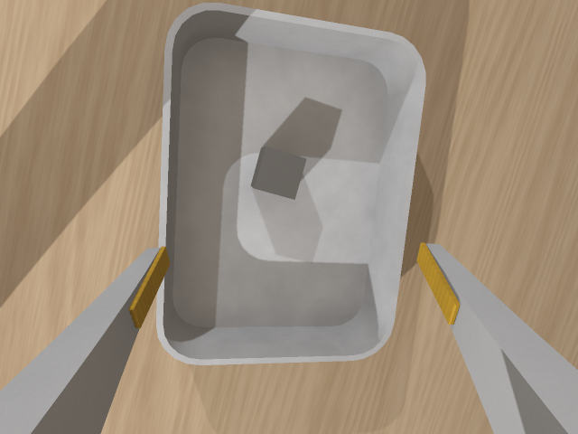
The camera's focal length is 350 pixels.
Prompt: Am I supposed to move up or down in my camera frame to point at the point at (341,334)?
Response: From the wrist cam's viewpoint, getting the tool on the point at (341,334) means going down.

Prompt: Am I supposed to move up or down in my camera frame to point at the point at (170,21)?
Response: From the wrist cam's viewpoint, getting the tool on the point at (170,21) means going up.

Prompt: if the hand moves 0.07 meters straight ahead, does it still fall short of the point at (341,334)
Response: Yep

